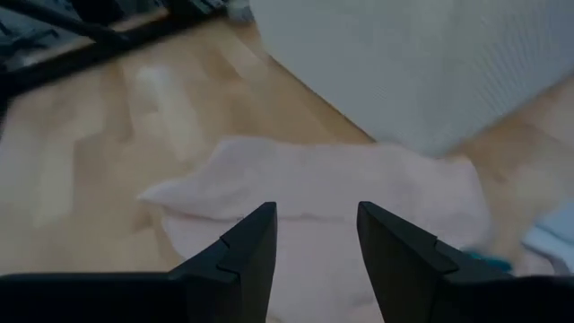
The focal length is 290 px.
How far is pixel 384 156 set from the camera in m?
0.288

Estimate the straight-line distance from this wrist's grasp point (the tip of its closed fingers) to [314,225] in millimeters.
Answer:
165

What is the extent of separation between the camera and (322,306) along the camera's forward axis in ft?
0.734

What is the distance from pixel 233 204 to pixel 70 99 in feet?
1.378

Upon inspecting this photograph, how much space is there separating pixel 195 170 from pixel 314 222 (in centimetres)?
16.1

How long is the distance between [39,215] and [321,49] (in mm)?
377

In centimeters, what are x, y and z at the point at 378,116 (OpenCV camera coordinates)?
(8.9, -4.6, 28.9)

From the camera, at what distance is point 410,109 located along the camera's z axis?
24.0 centimetres

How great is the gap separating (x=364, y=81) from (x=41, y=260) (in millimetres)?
374

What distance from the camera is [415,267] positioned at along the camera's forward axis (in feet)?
0.214

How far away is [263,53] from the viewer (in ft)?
1.637

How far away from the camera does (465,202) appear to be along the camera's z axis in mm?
234

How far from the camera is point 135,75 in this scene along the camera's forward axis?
52.0cm

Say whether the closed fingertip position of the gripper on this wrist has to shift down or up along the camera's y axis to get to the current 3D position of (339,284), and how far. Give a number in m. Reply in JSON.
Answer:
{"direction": "down", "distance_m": 0.079}

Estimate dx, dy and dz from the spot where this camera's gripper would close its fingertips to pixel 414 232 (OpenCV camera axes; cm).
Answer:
(2.3, 0.0, -3.3)

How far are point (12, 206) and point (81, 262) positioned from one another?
0.511 feet

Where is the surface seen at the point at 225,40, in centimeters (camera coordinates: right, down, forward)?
(-12.0, -23.3, 55.3)

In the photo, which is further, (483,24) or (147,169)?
(147,169)

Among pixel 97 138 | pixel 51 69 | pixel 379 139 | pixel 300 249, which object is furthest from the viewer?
pixel 51 69

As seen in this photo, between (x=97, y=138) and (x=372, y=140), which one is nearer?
(x=372, y=140)

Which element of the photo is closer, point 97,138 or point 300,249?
point 300,249

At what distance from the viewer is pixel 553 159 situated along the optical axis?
0.276m

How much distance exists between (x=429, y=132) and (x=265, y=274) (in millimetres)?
218

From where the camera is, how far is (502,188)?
10.43 inches

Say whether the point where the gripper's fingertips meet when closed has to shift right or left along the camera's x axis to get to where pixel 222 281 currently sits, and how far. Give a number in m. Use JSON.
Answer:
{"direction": "left", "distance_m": 0.022}

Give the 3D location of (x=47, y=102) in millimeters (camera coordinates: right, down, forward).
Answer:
(-427, -107, 510)

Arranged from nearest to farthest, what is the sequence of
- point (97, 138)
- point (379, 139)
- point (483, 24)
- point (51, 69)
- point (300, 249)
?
1. point (483, 24)
2. point (300, 249)
3. point (379, 139)
4. point (97, 138)
5. point (51, 69)
